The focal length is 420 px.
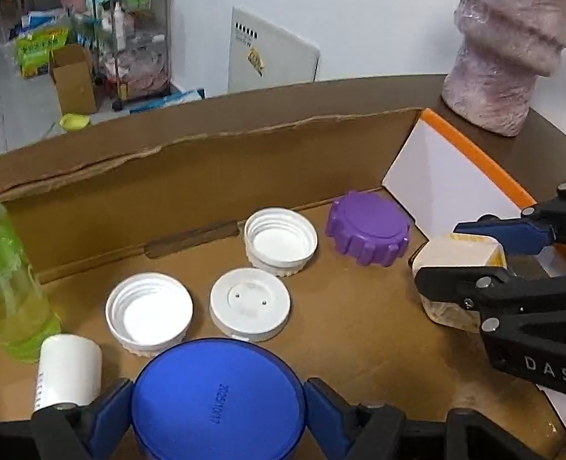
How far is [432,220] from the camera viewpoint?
0.885 ft

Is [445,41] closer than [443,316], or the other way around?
[443,316]

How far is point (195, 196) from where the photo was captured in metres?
0.222

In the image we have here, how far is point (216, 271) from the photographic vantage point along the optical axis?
0.739 feet

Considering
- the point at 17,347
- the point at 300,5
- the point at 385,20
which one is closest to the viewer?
the point at 17,347

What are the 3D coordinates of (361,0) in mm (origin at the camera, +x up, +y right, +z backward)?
(509, 188, -812)

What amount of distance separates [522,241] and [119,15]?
5.807 feet

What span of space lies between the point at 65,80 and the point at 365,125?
1.740 m

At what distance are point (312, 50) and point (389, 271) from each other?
0.883 m

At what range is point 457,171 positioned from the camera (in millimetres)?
250

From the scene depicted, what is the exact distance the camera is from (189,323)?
182mm

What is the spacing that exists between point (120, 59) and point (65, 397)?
1.841 meters

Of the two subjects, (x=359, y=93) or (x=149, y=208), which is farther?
(x=359, y=93)

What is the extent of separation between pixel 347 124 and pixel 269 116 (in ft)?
0.445

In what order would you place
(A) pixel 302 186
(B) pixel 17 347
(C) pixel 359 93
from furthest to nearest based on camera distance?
(C) pixel 359 93, (A) pixel 302 186, (B) pixel 17 347

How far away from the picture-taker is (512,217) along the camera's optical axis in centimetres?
22.1

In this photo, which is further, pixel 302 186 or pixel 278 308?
pixel 302 186

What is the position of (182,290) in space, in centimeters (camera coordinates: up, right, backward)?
(-2.9, -4.8, -19.3)

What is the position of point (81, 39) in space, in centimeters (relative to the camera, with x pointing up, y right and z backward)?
(105.8, -101.9, -186.9)

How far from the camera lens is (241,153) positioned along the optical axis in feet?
0.715

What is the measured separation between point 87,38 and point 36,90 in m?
0.427

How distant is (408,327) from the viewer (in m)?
0.221

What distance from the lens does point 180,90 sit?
5.874 feet
